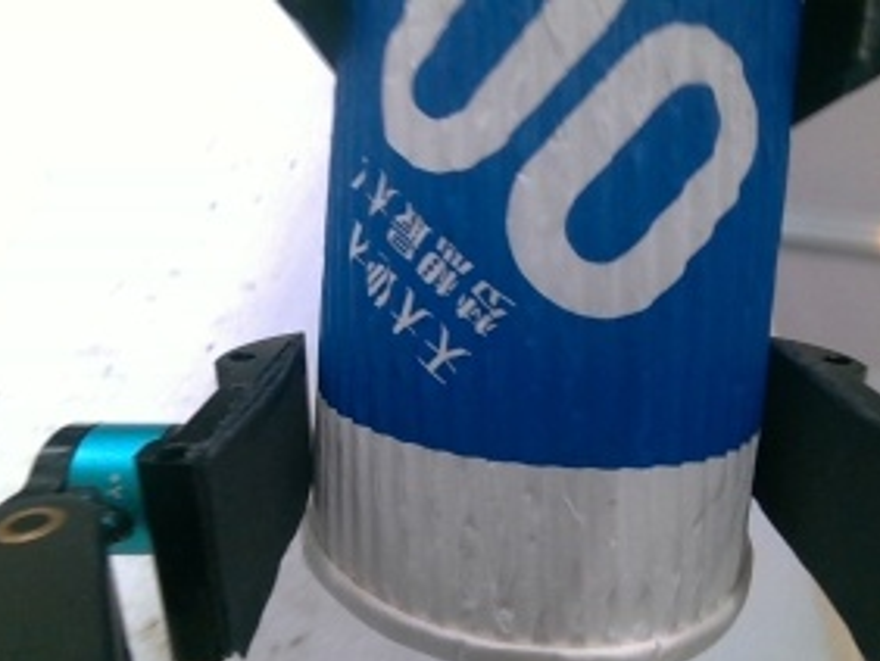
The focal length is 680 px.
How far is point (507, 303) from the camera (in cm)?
7.2
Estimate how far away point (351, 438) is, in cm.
8.5
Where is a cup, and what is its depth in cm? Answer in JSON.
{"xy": [541, 328], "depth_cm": 7.2}
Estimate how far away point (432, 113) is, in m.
0.070
